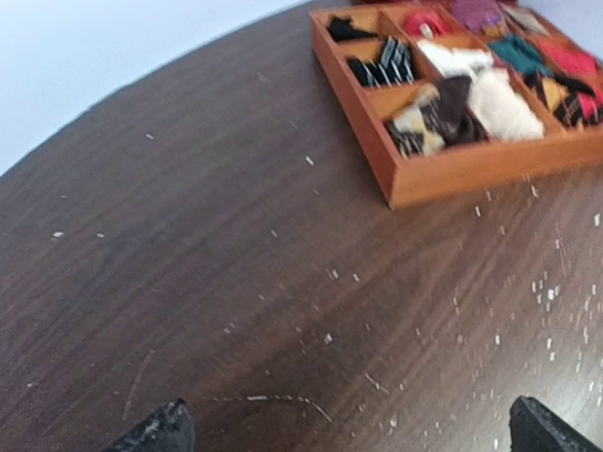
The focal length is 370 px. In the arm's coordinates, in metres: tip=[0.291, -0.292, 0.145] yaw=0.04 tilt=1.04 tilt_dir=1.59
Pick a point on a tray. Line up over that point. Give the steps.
Tray: at (464, 167)
Going straight down, the gripper lands at: (348, 444)
Error right in the picture ≈ 0.091 m
Error up in the picture ≈ 0.192 m
Picture right, in the arm's axes = (cos(yaw), sin(yaw)) = (cos(0.04), sin(0.04)) = (0.999, 0.040)
Picture up, in the arm's axes = (-sin(yaw), cos(yaw)) = (-0.040, 0.999)
Move = error right * picture right + error up * picture up = 0.091 * (0.999, 0.040) + 0.192 * (-0.040, 0.999) = (0.083, 0.195) m
Target = tip + move = (0.291, -0.292) + (0.083, 0.195) = (0.374, -0.097) m
Length of the move = sqrt(0.083^2 + 0.195^2) = 0.212 m
Lined up before moving (within 0.02 m)? 0.212 >= 0.02, so no
